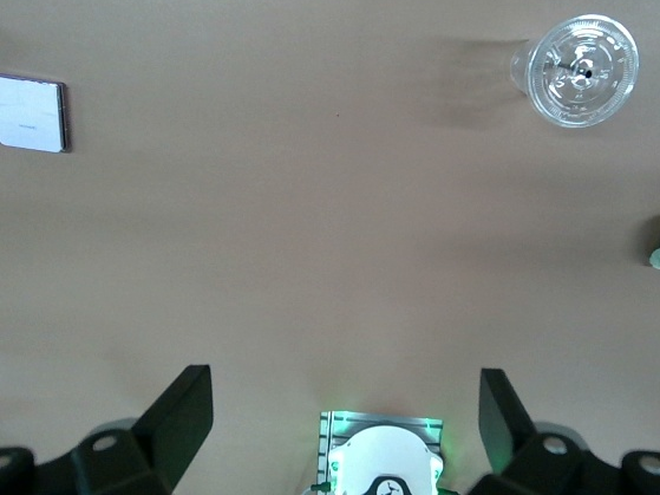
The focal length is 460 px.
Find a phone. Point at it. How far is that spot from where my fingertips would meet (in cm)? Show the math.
Where the fingertips would meet: pixel (350, 379), depth ≈ 16.4 cm
Phone: pixel (32, 115), depth ≈ 55.1 cm
Ahead = object depth - fingertip depth = 55.1 - 16.4 = 38.7 cm
Right of the fingertips ≈ -41.4 cm
Down from the fingertips ≈ -17.9 cm
Total distance = √(ahead² + right² + down²) = √(38.7² + (-41.4)² + (-17.9)²) = 59.4 cm
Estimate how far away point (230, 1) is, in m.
0.522
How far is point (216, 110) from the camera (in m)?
0.565
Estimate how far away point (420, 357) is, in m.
0.692
